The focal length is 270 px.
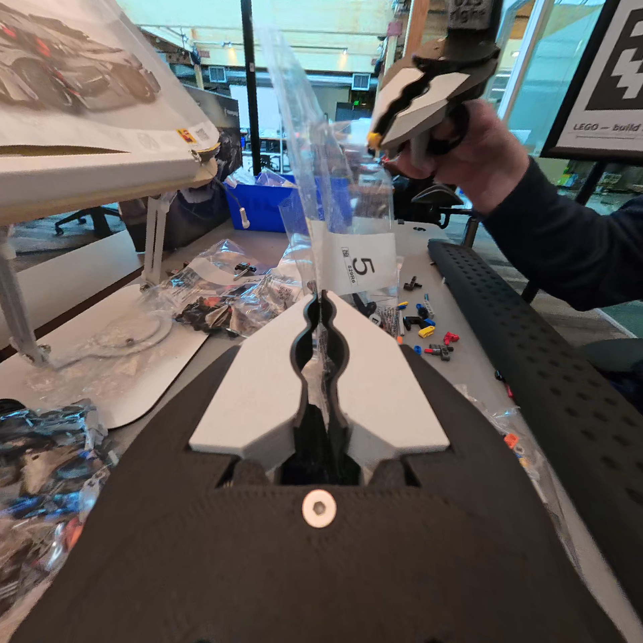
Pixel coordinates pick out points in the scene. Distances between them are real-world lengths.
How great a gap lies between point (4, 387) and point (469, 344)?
18.54 inches

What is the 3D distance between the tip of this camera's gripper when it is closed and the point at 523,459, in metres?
0.207

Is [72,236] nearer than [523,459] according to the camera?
No

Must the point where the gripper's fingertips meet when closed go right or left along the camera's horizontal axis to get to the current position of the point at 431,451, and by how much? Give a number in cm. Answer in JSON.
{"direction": "right", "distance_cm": 2.6}

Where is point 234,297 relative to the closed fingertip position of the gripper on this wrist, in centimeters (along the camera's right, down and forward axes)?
(-11.2, -1.6, 19.8)

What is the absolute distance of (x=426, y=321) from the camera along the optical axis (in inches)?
14.02

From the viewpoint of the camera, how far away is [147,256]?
33.3 centimetres

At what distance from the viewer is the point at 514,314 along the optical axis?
0.356m

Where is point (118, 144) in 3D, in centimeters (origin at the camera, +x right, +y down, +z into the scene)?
(-16.1, -14.0, 21.4)

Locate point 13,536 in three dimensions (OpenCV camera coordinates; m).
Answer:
(-0.154, 0.108, 0.135)

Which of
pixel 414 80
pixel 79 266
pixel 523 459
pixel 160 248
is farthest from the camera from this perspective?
pixel 79 266

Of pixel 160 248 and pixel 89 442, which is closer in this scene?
pixel 89 442

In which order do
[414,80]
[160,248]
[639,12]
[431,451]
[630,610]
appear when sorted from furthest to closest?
[639,12] > [160,248] > [414,80] > [630,610] > [431,451]

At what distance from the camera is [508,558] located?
43mm

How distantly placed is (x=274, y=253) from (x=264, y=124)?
5.704 metres

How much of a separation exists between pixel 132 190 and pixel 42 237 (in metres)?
3.360

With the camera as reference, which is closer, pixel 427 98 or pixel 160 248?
pixel 427 98

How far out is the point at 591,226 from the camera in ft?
1.101

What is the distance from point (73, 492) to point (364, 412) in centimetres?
19.9

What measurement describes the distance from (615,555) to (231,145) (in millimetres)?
878

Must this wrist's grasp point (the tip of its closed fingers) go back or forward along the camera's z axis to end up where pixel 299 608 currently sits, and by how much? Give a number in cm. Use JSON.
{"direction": "back", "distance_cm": 11.3}

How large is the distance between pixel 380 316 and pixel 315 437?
0.103 m

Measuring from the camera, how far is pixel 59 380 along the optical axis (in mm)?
242

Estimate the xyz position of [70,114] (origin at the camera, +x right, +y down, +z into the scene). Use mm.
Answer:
(-178, -147, 191)

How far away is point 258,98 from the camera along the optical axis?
4763 millimetres

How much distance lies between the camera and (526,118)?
338.5 centimetres

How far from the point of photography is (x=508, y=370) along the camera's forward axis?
0.279 metres
